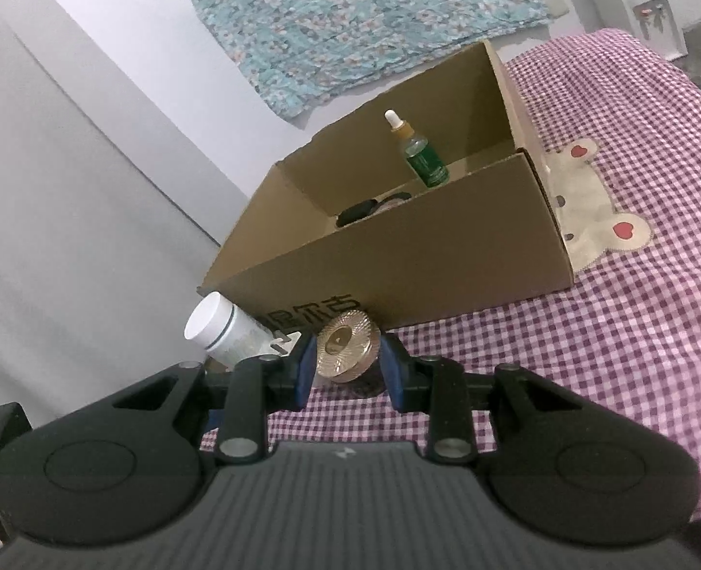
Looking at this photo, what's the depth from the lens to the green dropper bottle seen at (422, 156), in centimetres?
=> About 36.3 centimeters
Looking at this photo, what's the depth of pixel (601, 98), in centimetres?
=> About 29.8 centimeters
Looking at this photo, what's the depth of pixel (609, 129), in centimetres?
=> About 27.3 centimeters
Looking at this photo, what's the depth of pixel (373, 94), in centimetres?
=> About 139.1 centimeters
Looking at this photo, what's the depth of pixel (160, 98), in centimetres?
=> About 97.7 centimeters
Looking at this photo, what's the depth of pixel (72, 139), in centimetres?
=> About 96.8 centimeters
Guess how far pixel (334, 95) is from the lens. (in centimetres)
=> About 142.0 centimeters
